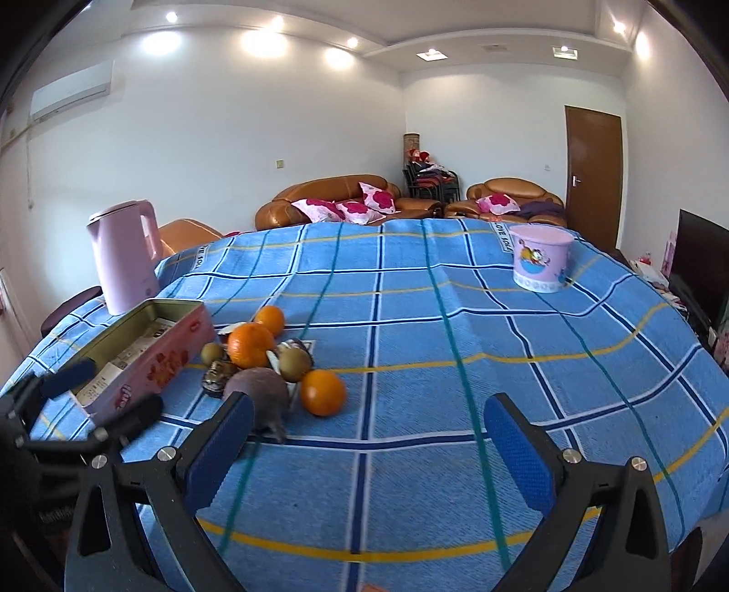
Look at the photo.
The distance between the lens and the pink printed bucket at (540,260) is 33 cm.
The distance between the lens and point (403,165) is 403 cm.
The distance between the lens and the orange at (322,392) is 19 cm.
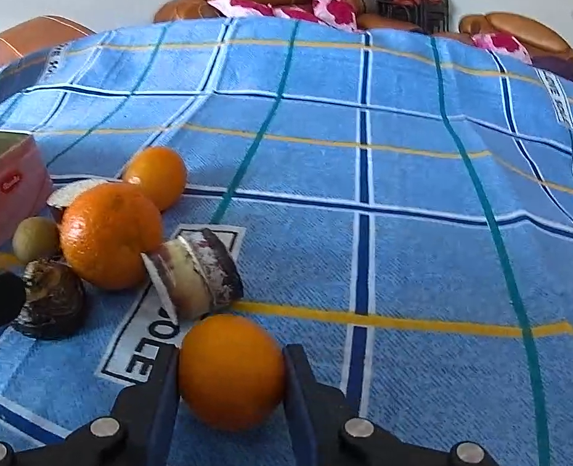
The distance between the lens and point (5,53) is 91 cm.
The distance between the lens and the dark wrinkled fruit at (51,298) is 13 cm.
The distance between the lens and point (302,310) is 16 cm.
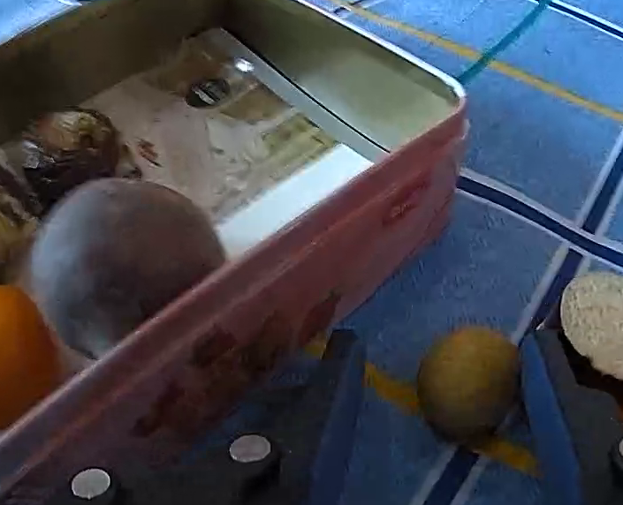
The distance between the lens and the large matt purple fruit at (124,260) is 11 cm.
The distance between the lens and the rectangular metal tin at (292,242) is 11 cm.
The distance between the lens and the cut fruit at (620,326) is 11 cm.
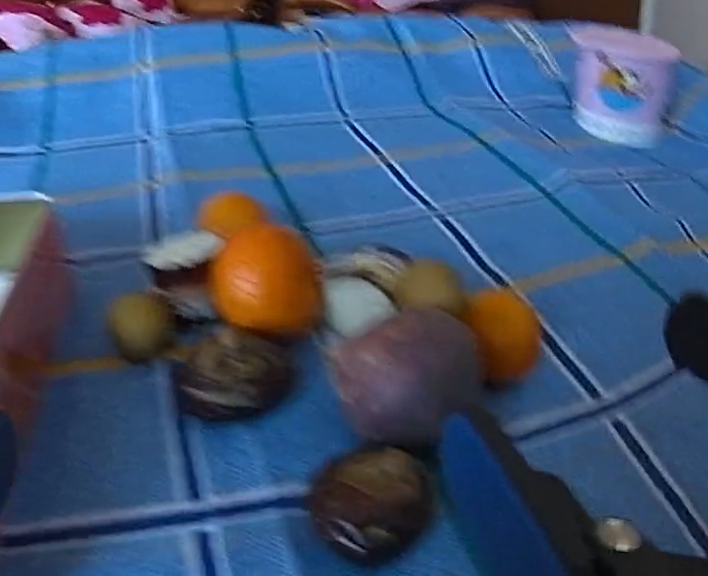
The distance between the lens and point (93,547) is 15 cm.
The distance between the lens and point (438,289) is 22 cm.
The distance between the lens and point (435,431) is 18 cm.
